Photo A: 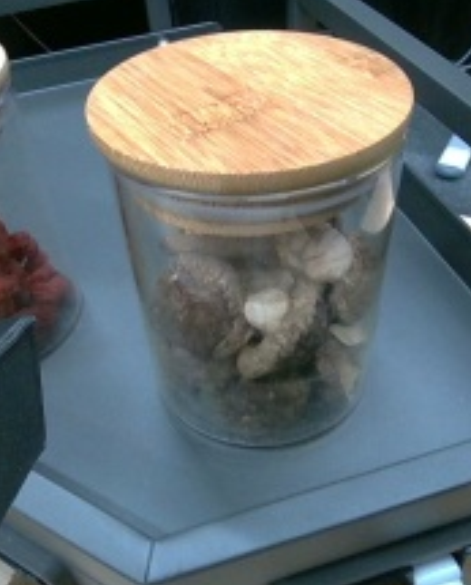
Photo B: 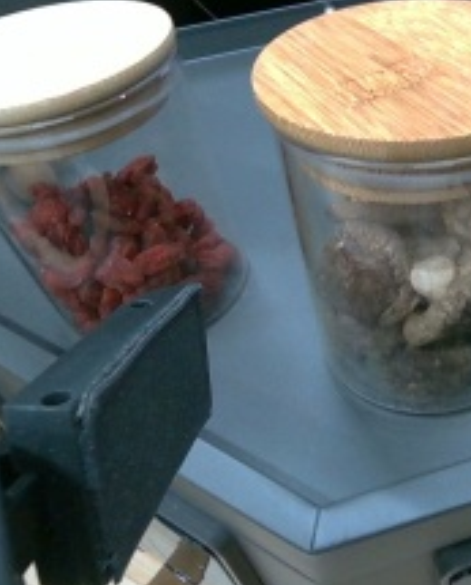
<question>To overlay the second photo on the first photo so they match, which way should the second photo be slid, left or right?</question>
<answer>left</answer>
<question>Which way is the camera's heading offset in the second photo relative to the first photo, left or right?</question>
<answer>left</answer>
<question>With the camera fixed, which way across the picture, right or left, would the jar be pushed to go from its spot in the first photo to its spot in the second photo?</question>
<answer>right</answer>
